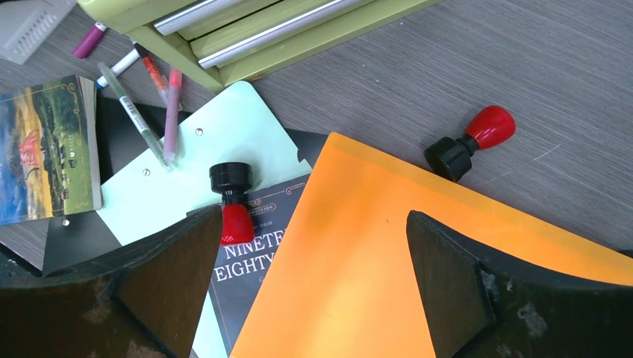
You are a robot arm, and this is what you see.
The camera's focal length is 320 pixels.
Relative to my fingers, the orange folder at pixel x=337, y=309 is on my right.
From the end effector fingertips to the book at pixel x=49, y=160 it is 13.9 in.
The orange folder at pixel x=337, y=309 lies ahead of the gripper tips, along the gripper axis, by 0.6 in.
